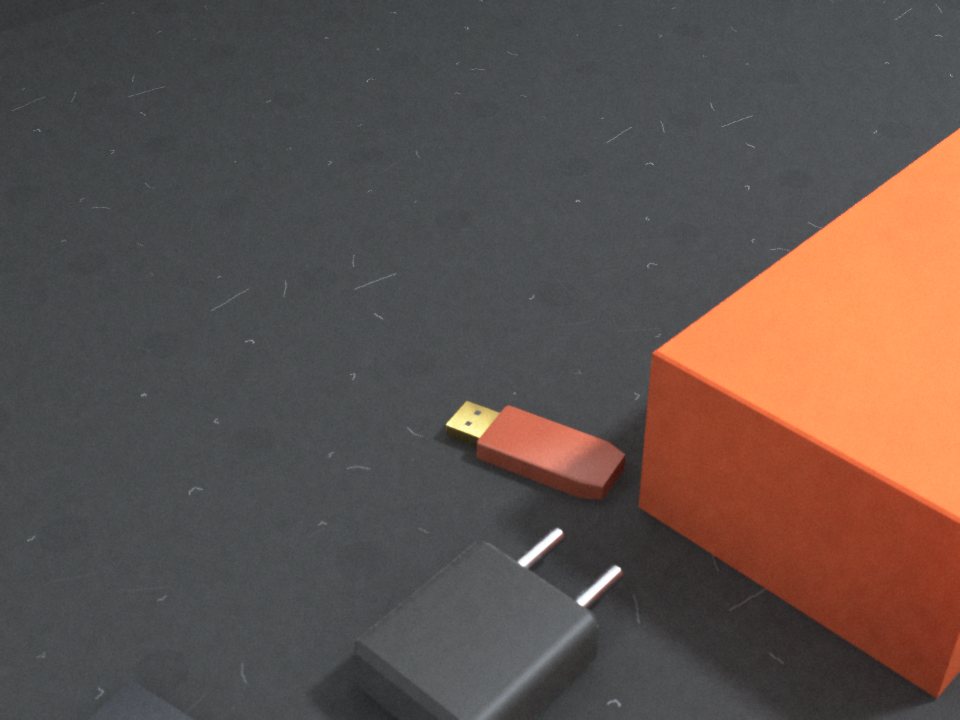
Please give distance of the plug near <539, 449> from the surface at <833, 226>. 102mm
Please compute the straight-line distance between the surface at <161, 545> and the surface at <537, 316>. 143mm
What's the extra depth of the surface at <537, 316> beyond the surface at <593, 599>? 104mm
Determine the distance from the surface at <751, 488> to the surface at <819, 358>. 36mm
